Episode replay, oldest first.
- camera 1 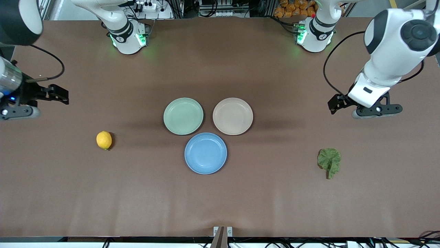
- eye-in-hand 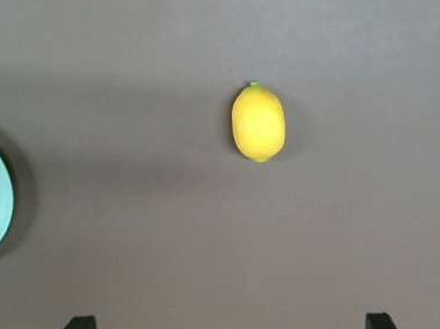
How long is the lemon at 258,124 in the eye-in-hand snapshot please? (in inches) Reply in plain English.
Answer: The real-world length of the lemon at 258,124 in the eye-in-hand snapshot comes to approximately 3.5 inches.
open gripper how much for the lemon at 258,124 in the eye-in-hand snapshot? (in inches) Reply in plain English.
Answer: To fit around the lemon at 258,124 in the eye-in-hand snapshot, the fingers should spread 2.5 inches.
